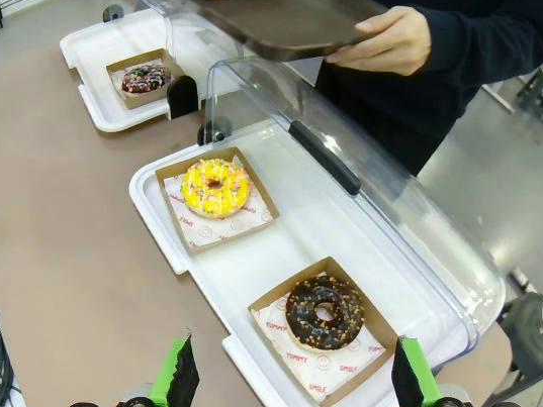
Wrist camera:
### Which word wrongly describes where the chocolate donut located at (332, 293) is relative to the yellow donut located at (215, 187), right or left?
Left

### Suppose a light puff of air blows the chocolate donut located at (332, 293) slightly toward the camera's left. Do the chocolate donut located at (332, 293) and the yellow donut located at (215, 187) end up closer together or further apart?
Closer together

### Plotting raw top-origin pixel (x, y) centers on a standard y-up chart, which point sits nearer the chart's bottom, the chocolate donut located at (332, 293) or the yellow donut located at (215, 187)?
The yellow donut

